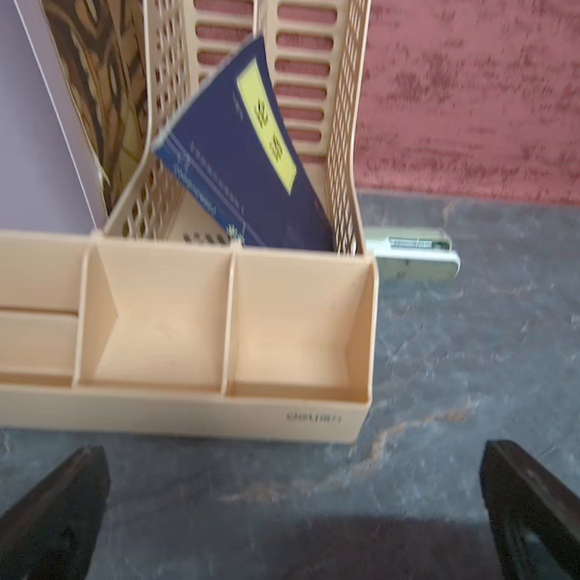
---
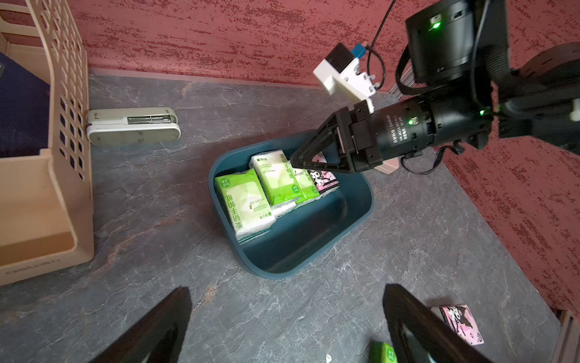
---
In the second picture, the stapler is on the left.
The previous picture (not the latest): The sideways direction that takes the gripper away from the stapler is left.
